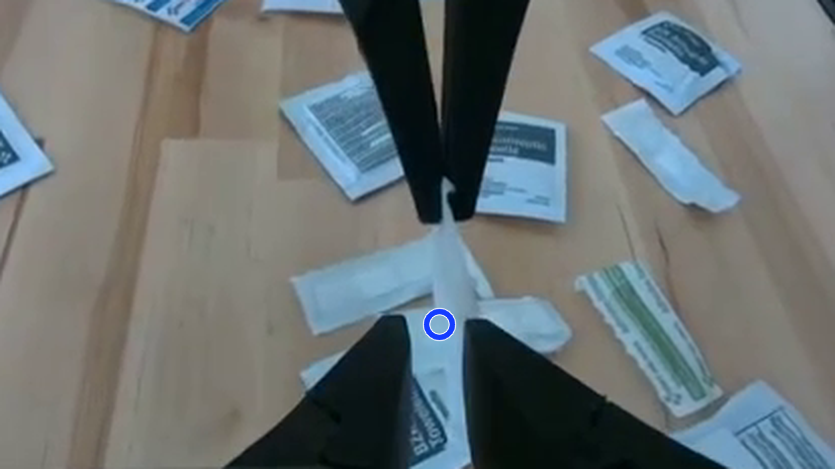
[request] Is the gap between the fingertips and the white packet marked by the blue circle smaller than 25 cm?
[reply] Yep
